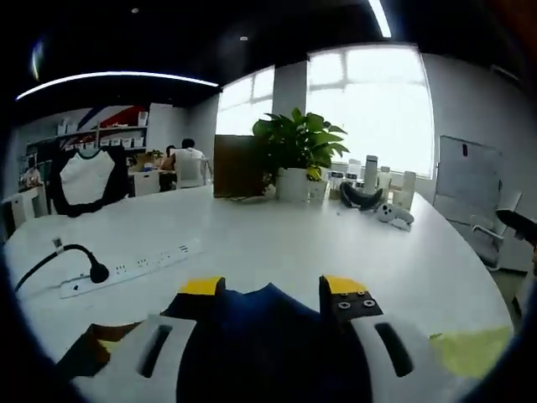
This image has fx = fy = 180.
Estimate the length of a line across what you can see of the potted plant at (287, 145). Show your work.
Physical size: about 30.9 cm
Edge pixels: (258, 121), (319, 171)
Size in the image = sqrt((319 - 258)^2 + (171 - 121)^2) = 79 px
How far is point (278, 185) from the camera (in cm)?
68.6
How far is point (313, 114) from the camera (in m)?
0.57
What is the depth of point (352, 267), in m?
0.26
